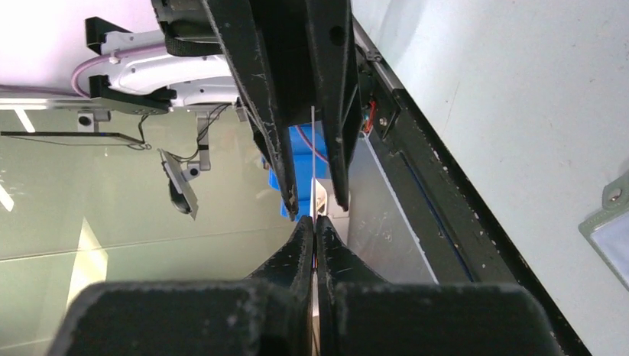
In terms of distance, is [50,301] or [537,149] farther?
[50,301]

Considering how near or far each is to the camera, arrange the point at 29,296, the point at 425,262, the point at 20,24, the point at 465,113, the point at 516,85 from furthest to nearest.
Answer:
1. the point at 29,296
2. the point at 20,24
3. the point at 425,262
4. the point at 465,113
5. the point at 516,85

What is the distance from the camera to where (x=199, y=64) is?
1.208 ft

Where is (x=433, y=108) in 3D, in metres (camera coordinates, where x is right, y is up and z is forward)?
(0.164, 0.096, 0.451)

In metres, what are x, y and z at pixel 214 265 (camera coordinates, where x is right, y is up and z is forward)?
(-0.557, -0.487, 1.826)

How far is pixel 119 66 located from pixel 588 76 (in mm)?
464

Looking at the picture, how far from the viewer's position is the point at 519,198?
33.4 centimetres

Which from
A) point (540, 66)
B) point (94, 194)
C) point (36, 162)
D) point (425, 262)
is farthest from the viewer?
point (94, 194)

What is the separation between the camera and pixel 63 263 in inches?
60.32

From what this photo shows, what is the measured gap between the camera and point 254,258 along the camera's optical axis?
1870mm

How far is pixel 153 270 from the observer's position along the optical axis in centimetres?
172.5

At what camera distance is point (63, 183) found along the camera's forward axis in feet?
4.218

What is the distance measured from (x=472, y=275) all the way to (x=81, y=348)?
1.436ft

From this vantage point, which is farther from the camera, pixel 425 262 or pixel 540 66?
pixel 425 262

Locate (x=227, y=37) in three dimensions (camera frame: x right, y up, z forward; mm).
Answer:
(-40, 65, 151)

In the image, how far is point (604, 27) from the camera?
255mm

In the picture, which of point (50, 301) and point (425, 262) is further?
point (50, 301)

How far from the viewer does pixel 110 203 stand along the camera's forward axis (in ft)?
4.624

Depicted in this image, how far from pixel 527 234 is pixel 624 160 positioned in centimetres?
10.8

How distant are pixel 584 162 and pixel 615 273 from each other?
9.2 cm

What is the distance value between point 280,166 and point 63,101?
2.828ft

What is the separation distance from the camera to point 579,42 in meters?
0.272

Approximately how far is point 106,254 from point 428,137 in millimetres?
1658
